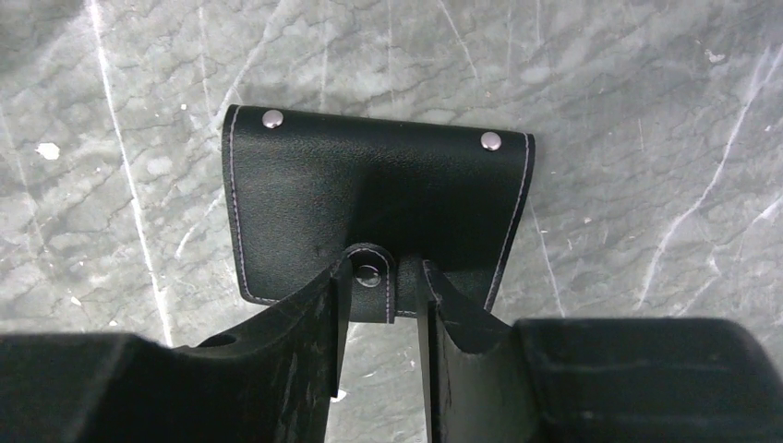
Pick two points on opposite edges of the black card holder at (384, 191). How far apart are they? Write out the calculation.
Actual size ≈ 10.7 cm
Edge pixels: (227, 206), (513, 234)
Apparent size = √((513 - 227)² + (234 - 206)²) = 287 px
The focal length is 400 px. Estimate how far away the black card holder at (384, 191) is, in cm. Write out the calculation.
Distance = focal length · actual size / apparent size = 400 · 10.7 / 287 = 14.9 cm
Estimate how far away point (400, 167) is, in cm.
14.0
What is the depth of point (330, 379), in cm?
10.8
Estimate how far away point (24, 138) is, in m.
0.146
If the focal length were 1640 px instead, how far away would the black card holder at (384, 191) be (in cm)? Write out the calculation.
Distance = focal length · actual size / apparent size = 1640 · 10.7 / 287 = 61.1 cm
